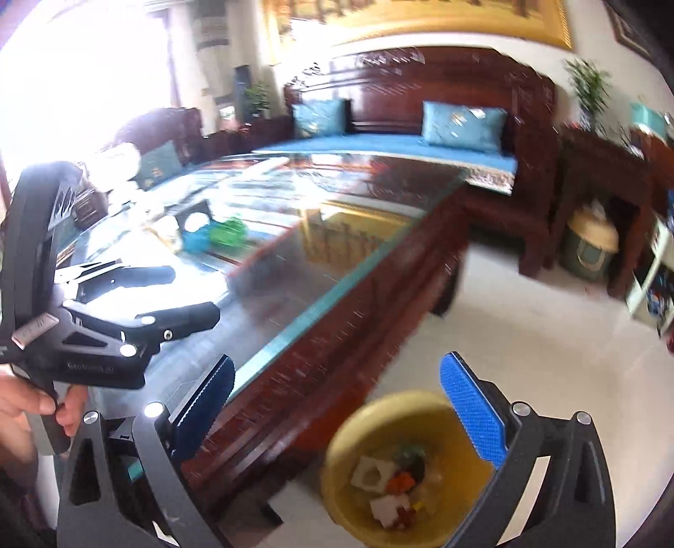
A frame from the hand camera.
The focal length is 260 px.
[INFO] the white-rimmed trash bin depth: no white-rimmed trash bin in this image
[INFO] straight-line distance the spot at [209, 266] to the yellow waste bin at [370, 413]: 347 millimetres
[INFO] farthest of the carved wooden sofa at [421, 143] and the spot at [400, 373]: the carved wooden sofa at [421, 143]
